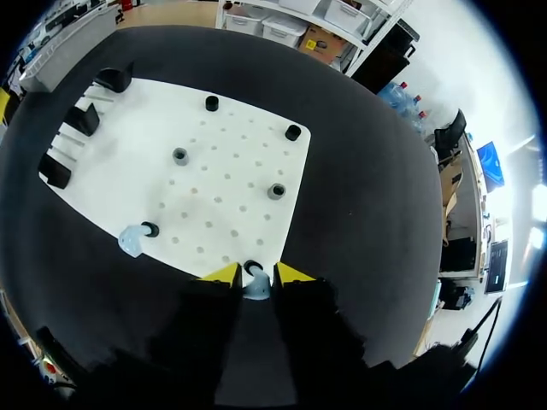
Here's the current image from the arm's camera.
Input: I want to know how far the spot at pixel (157, 61) is from the camera.
Output: 15.8 cm
Input: Is it the case that the spot at pixel (357, 201) is closer to the camera than the spot at pixel (262, 242)?
Output: Nope
Input: Judging from the image, how far is the spot at pixel (157, 61) from the spot at pixel (399, 105)?
Output: 192.1 cm
Input: Of the spot at pixel (137, 307) and the spot at pixel (246, 114), which sits deeper in the scene?
Output: The spot at pixel (246, 114)
